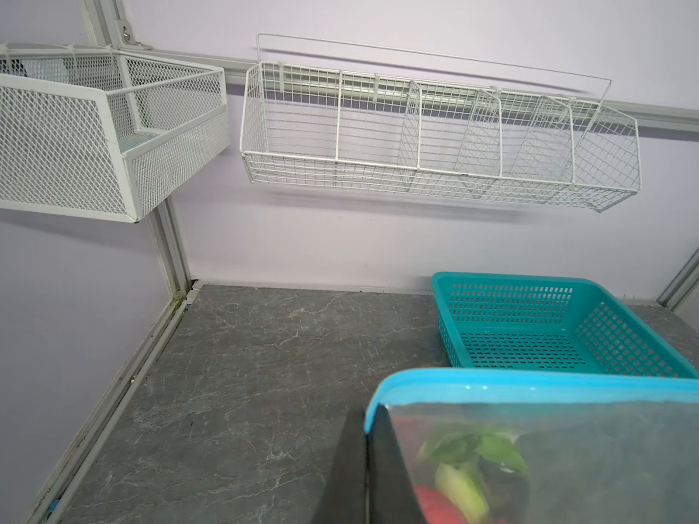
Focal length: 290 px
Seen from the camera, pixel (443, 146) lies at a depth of 52.2 centimetres.
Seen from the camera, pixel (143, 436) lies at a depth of 39.9 centimetres.
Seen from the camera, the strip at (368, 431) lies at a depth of 8.1 centimetres.
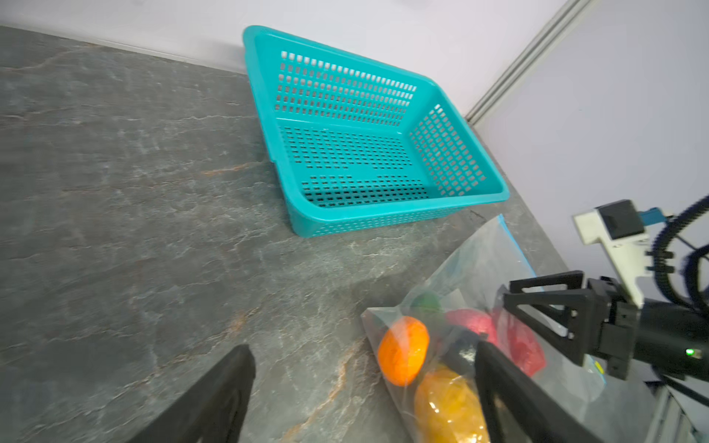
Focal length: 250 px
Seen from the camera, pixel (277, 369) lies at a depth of 23.2 centimetres.
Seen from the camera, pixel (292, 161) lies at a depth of 35.8 centimetres.
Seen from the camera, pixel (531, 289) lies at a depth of 34.2 centimetres.
